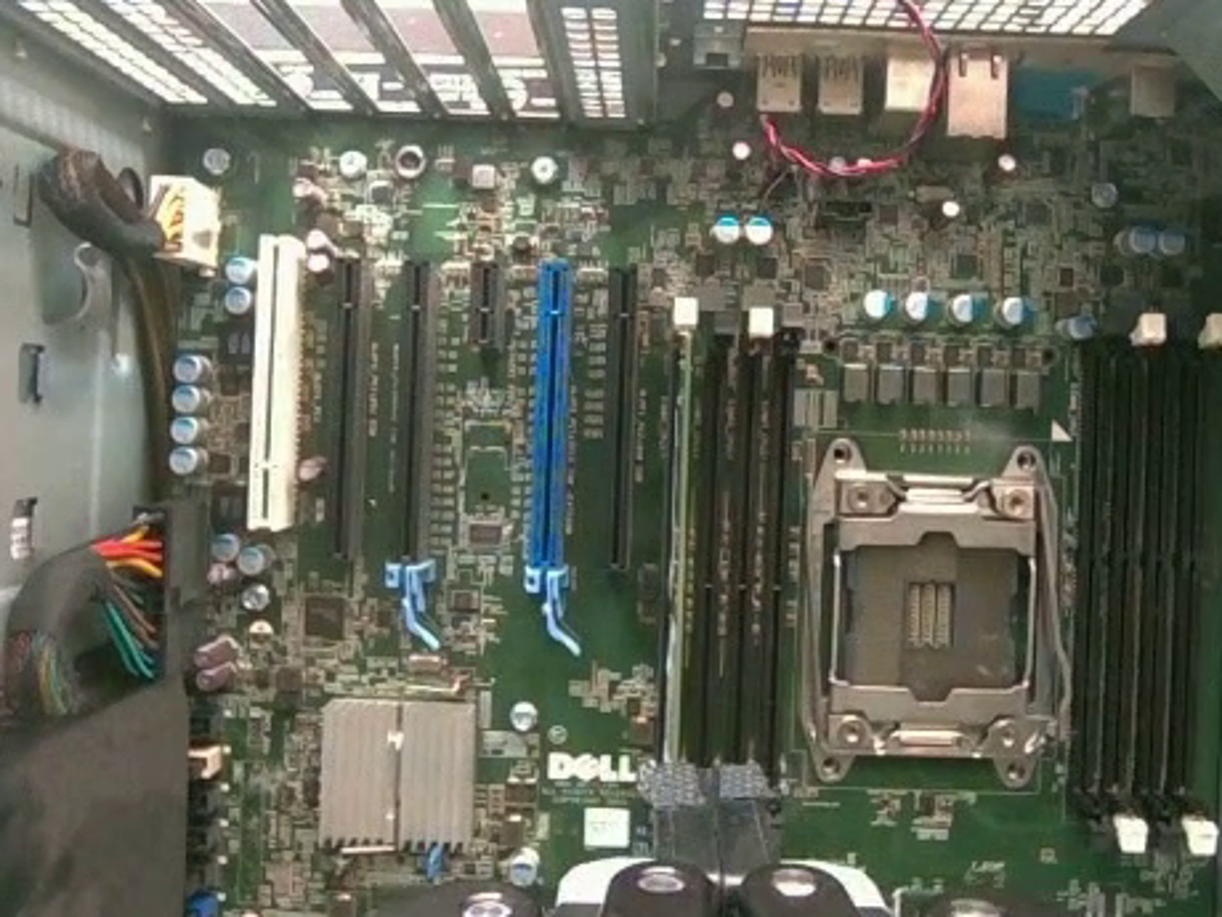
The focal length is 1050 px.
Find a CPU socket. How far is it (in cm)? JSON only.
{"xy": [933, 655], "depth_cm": 31.8}
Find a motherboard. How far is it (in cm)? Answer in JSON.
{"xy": [657, 474], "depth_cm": 32.2}
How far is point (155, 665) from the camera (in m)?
0.297
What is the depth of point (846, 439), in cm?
32.1
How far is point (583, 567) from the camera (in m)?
0.321
